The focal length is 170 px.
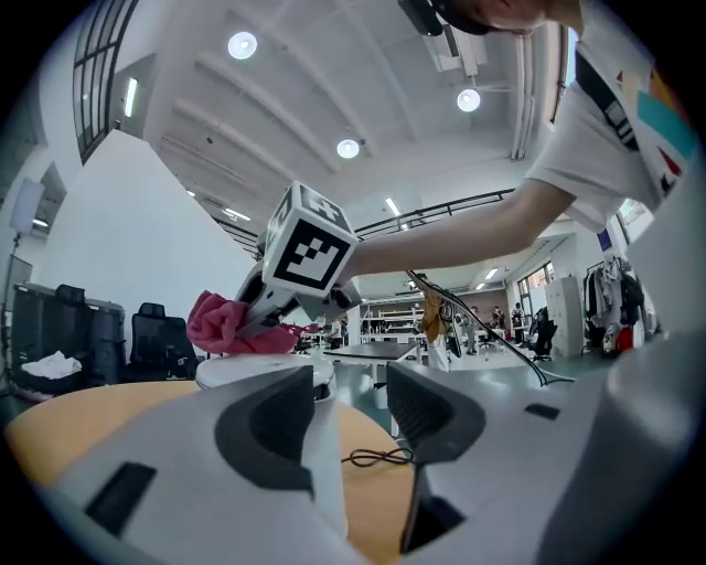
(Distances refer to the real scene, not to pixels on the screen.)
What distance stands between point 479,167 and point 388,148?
281.3cm

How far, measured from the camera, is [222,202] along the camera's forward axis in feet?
18.454

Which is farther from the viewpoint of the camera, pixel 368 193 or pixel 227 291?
pixel 368 193

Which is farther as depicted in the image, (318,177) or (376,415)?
(318,177)

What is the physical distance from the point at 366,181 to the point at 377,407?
19.761 ft

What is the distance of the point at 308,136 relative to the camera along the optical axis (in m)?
3.974

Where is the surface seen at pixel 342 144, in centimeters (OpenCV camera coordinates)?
(-21.6, -329.3, 326.0)

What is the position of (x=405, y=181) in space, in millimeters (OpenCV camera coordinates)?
(1658, -3147, 4553)

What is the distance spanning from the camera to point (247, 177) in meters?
5.010

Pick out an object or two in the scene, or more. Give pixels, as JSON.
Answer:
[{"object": "kettle", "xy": [247, 369]}]

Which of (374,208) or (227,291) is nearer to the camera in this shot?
(227,291)

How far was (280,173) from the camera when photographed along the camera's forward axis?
522.5 centimetres

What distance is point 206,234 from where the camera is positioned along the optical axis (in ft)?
7.341

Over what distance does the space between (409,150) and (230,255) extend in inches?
221.24

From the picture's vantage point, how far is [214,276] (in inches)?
91.83

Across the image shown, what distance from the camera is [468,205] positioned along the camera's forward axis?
11.434ft

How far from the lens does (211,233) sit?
7.595 ft

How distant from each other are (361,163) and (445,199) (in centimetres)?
307.0
